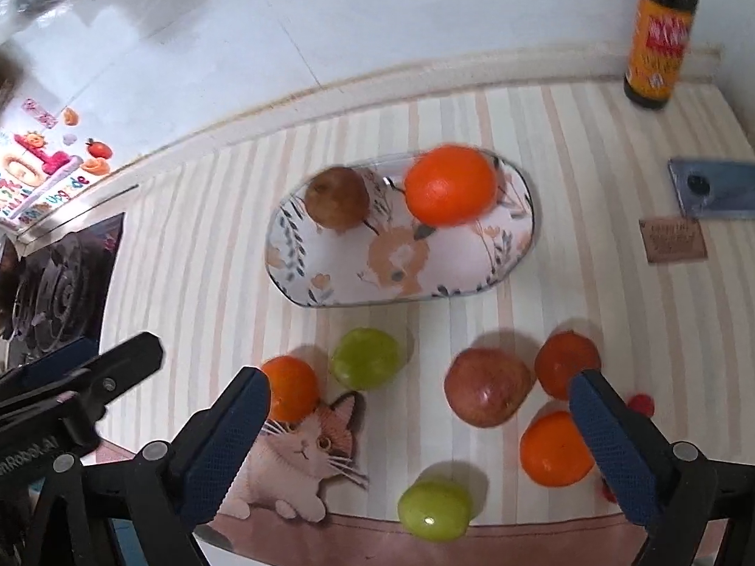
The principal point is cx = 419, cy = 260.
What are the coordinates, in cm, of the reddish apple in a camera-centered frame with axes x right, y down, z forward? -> (5.0, 8.9, 26.4)
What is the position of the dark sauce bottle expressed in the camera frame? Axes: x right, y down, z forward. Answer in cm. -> (24.4, -23.1, 26.5)
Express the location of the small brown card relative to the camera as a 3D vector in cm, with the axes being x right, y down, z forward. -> (25.3, -2.5, 31.3)
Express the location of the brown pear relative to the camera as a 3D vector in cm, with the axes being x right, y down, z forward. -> (-7.6, -5.7, 34.3)
